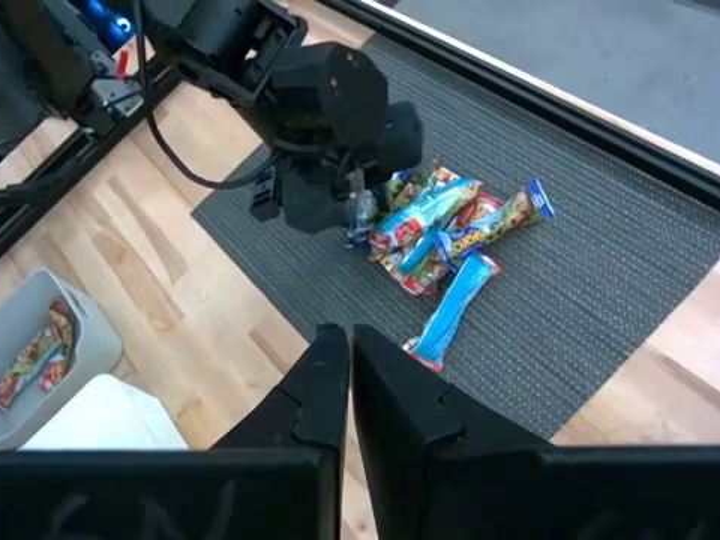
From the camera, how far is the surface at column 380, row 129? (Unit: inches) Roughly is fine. 16 inches
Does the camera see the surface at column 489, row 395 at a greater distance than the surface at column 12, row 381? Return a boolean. false
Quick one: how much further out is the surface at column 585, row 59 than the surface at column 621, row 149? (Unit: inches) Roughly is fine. 40 inches
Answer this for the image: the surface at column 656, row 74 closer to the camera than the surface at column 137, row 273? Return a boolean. false
